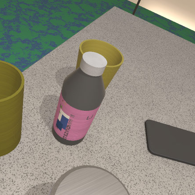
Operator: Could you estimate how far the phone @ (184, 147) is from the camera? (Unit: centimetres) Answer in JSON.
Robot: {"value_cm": 37.0}
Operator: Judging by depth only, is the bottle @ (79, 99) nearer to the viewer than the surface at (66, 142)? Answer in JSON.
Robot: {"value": true}
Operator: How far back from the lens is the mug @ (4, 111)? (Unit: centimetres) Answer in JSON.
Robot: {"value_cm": 19.8}
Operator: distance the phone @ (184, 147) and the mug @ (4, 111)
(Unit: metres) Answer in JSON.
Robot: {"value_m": 0.322}
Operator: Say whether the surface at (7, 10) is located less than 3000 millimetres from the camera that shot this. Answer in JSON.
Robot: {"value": true}
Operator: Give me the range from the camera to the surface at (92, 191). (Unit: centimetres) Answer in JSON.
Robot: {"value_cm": 15.7}
